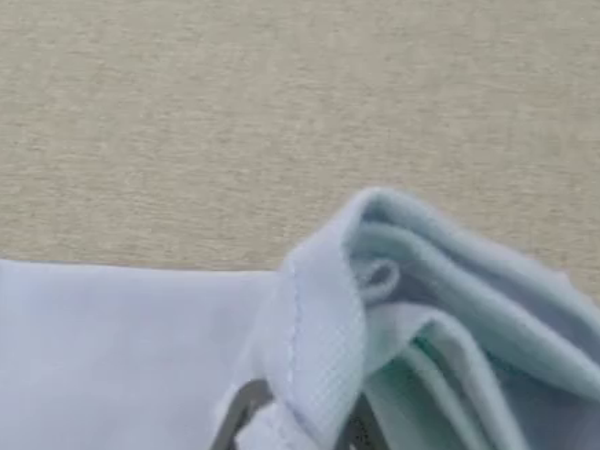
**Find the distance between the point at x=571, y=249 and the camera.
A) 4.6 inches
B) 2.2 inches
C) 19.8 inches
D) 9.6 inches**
D

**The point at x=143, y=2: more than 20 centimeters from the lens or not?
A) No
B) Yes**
B

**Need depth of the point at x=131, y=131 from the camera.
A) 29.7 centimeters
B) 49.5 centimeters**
A

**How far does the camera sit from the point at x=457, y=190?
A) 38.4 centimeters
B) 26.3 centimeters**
B

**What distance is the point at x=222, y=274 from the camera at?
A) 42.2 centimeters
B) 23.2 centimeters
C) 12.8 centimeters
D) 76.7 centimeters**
B

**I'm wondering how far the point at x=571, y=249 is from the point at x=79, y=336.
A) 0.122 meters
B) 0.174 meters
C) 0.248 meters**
B

